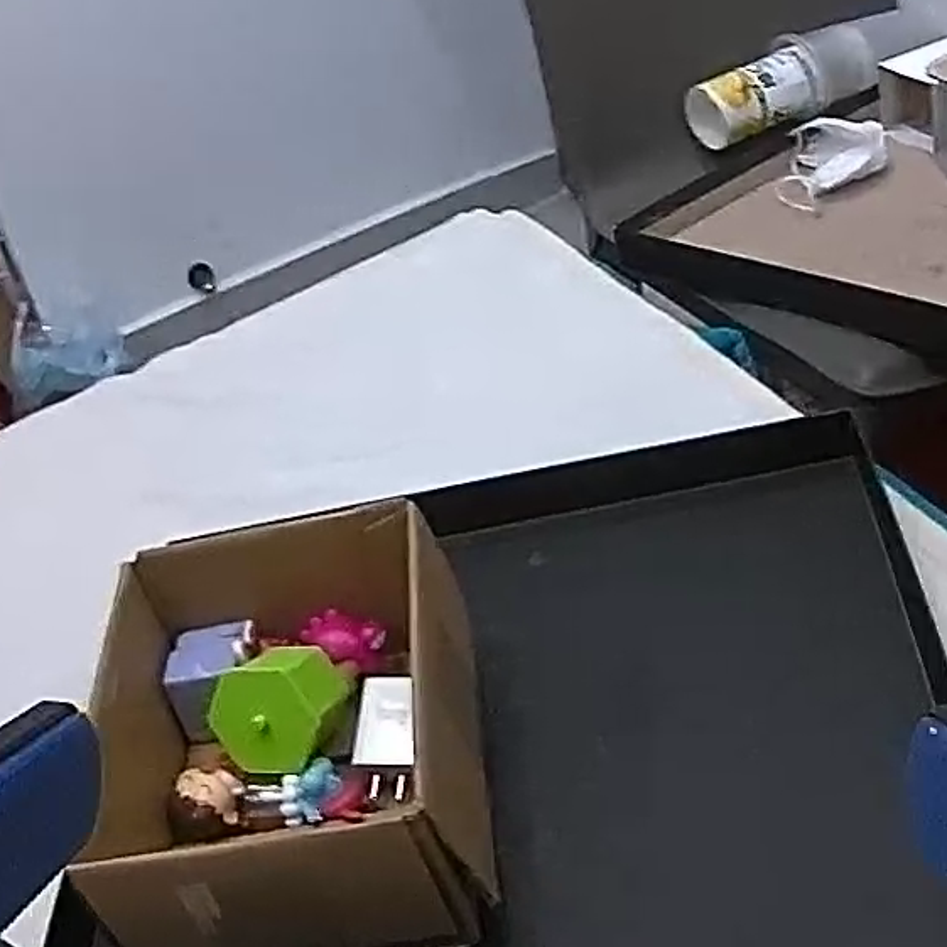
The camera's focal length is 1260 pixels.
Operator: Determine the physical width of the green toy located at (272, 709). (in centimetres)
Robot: 5.1cm
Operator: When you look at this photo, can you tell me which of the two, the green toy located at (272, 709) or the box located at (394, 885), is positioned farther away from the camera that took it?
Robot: The green toy
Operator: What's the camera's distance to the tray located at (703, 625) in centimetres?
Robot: 58.0cm
